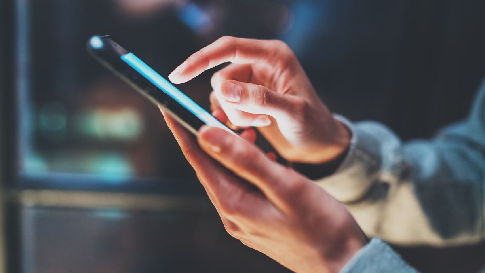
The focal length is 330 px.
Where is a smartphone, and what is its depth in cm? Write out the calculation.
Position in the image: (151, 84)
Edge pixels: (90, 39), (235, 134)
Span in pixels = √((235 − 90)² + (134 − 39)²) = 173 px
Physical span ≈ 12.5 cm
Distance = focal length × physical span ÷ span in pixels = 330 × 12.5 ÷ 173 = 23.8 cm
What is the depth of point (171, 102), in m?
0.240
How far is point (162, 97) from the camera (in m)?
0.238
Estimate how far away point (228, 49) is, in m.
0.305
